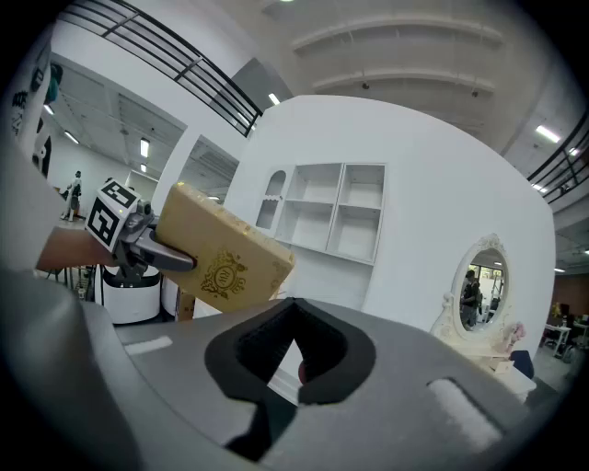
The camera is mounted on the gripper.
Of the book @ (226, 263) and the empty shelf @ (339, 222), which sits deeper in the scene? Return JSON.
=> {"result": "empty shelf"}
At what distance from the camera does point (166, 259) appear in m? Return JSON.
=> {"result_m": 0.158}
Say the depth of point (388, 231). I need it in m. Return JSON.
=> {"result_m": 0.872}
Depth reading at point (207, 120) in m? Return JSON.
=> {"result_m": 1.416}
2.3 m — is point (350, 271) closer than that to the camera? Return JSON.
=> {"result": true}
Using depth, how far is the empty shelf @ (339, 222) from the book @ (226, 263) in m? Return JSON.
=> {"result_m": 0.824}
